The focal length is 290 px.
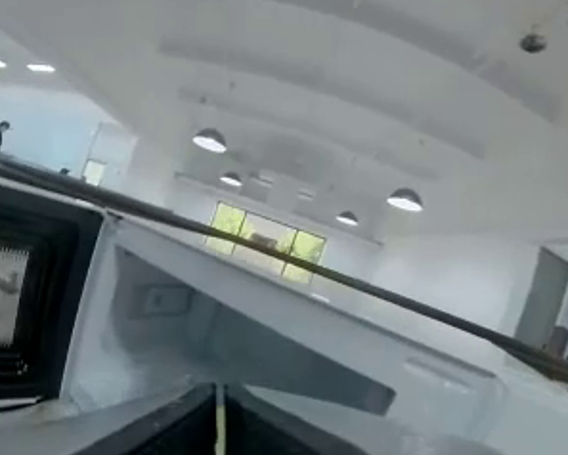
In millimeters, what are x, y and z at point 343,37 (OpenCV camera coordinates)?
(791, -2283, 3233)

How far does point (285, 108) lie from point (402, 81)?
1973mm

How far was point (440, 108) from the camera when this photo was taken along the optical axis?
382.3 centimetres

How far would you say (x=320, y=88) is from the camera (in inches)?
168.62

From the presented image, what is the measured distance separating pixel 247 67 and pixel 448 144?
337.9 cm

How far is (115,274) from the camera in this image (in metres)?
0.278

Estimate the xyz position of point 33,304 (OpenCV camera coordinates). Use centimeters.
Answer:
(-25.0, 7.8, 21.6)

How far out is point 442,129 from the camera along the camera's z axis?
422.5 centimetres

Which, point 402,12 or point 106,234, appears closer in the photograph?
point 106,234

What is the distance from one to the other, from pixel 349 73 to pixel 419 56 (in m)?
0.996

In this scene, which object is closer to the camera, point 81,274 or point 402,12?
point 81,274

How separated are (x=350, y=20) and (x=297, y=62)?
1079 millimetres

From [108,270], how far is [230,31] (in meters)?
4.266

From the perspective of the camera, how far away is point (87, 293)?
0.255 meters

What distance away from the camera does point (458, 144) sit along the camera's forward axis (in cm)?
441.2

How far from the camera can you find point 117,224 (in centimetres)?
26.0

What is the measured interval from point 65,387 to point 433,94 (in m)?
4.526

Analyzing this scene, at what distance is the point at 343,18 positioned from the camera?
294.0 centimetres

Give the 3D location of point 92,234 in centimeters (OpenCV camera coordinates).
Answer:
(-19.0, 0.5, 24.8)

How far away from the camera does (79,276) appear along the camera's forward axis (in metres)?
0.245
